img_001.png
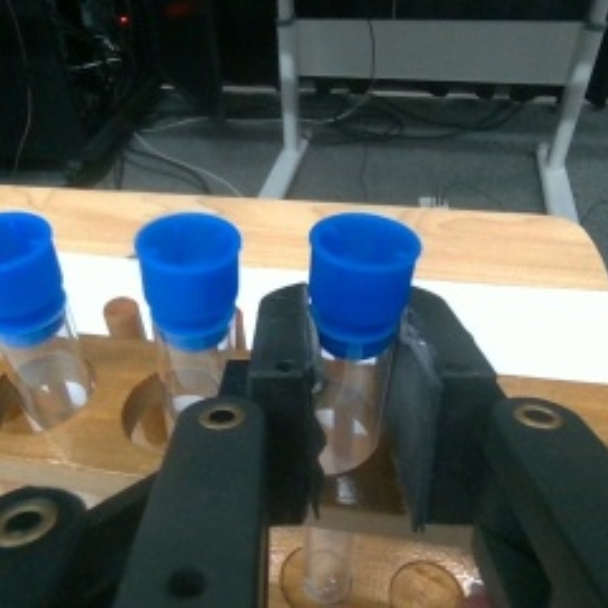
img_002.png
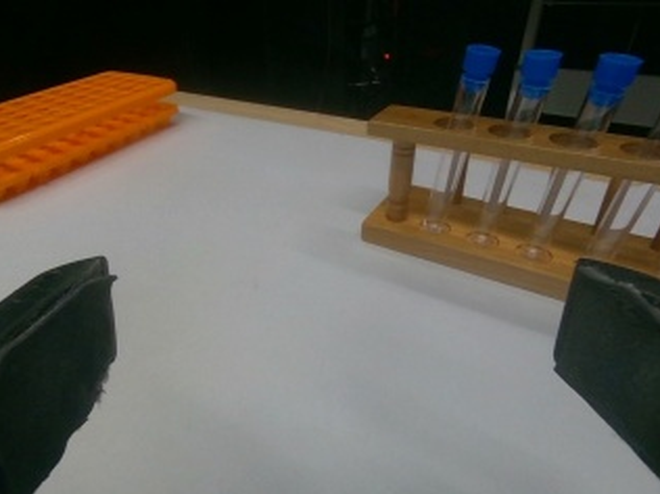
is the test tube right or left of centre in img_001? left
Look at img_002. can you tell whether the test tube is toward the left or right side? right
